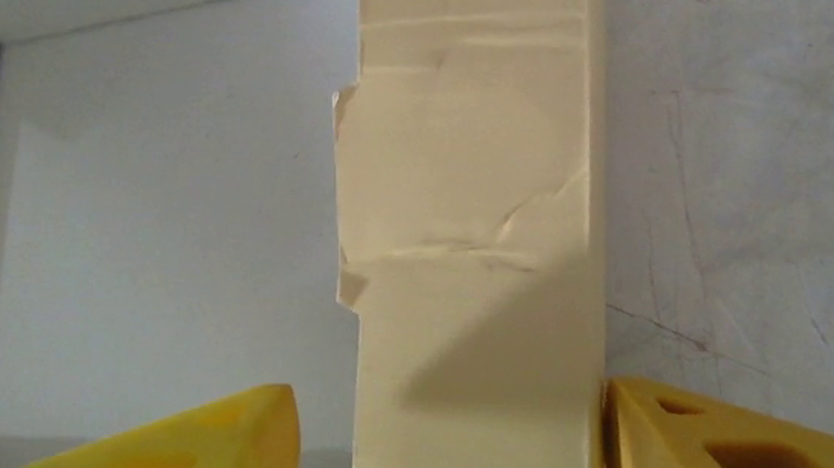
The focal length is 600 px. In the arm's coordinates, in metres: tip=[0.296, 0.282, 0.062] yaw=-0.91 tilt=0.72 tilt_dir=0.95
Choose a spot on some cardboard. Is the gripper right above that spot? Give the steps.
Cardboard: pixel (468, 126)
Going straight down, the gripper lands at: (446, 415)
Offset right in the picture ~ 0.006 m
Offset up in the picture ~ 0.044 m
Picture right, in the arm's axes = (cos(yaw), sin(yaw)) = (cos(-0.91), sin(-0.91)) = (0.614, -0.790)
Picture up, in the arm's axes = (-sin(yaw), cos(yaw)) = (0.790, 0.614)
Move = offset right * picture right + offset up * picture up = 0.006 * (0.614, -0.790) + 0.044 * (0.790, 0.614) = (0.038, 0.022) m
Target = tip + move = (0.296, 0.282) + (0.038, 0.022) = (0.334, 0.304) m
Length of the move = sqrt(0.038**2 + 0.022**2) = 0.044 m
Lined up (within 0.02 m)? 0.044 >= 0.02, so no
